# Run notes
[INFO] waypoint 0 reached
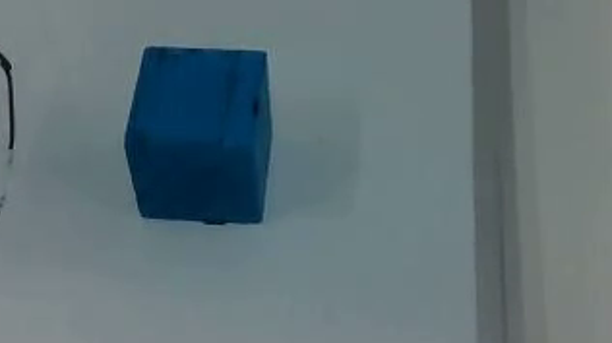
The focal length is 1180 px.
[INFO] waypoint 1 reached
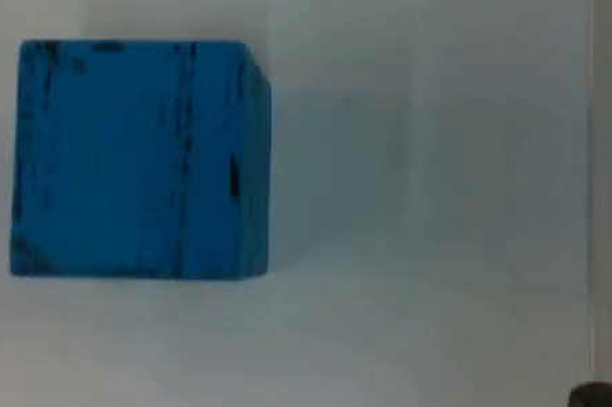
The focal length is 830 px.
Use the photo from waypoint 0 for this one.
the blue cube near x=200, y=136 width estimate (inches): 2.2
